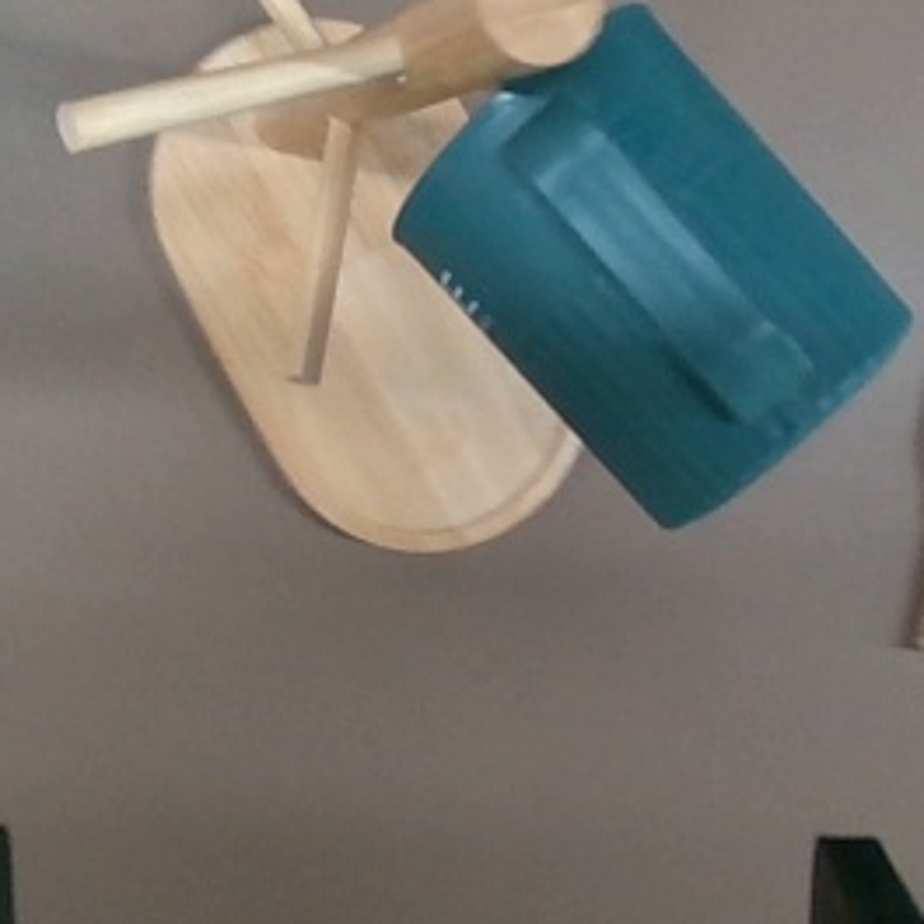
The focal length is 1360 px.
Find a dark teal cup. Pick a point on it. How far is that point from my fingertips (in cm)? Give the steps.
Where the fingertips would meet: at (415, 913), depth ≈ 16.4 cm
Dark teal cup: at (617, 229), depth ≈ 26.4 cm
Ahead = object depth - fingertip depth = 26.4 - 16.4 = 10.0 cm
Right of the fingertips ≈ 3.3 cm
Down from the fingertips ≈ -9.5 cm
Straight-line distance = √(ahead² + right² + down²) = √(10.0² + 3.3² + (-9.5)²) = 14.2 cm
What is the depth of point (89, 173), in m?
0.498
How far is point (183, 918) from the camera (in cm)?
54.1
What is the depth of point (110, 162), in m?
0.499
